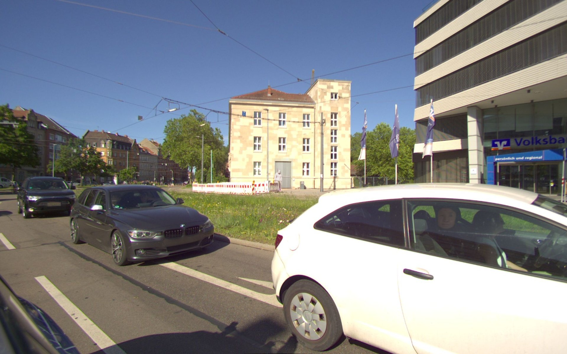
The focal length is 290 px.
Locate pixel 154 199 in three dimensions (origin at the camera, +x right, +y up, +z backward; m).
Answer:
(-3.10, -0.57, -7.36)

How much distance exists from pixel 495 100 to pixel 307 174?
2460cm

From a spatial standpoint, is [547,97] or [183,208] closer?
[183,208]

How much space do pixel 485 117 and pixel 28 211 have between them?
118ft

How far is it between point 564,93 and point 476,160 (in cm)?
794

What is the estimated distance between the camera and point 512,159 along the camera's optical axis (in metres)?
25.7

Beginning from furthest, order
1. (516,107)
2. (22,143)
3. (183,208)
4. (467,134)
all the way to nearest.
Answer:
(22,143) → (467,134) → (516,107) → (183,208)

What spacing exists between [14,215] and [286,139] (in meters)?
32.7

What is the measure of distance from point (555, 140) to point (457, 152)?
7.93 meters

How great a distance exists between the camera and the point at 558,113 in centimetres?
2575

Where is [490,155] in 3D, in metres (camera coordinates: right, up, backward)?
(19.23, 1.79, -26.84)

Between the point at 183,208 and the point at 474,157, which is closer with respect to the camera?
the point at 183,208

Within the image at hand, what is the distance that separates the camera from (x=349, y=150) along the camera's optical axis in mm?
42795

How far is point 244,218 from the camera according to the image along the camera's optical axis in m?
8.98

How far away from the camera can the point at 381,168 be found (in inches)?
2533

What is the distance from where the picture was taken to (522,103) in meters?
27.1

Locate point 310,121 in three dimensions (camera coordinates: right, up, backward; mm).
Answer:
(4649, 7741, -43464)

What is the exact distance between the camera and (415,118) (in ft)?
114

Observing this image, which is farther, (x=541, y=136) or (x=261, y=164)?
(x=261, y=164)

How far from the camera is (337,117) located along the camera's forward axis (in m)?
42.7

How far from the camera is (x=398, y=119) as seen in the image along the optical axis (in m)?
22.8

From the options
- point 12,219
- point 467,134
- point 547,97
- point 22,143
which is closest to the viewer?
point 12,219

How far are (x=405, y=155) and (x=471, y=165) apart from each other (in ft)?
124
